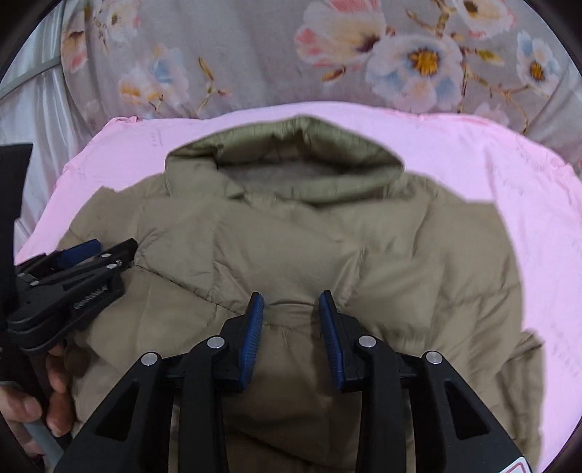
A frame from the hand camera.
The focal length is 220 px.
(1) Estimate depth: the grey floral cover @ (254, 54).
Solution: It's 334 millimetres away.
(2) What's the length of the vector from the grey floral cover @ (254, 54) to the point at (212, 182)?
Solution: I get 344 millimetres.
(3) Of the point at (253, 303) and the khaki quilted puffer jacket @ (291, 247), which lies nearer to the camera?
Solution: The point at (253, 303), I think.
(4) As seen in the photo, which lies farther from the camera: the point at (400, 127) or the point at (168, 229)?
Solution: Farther: the point at (400, 127)
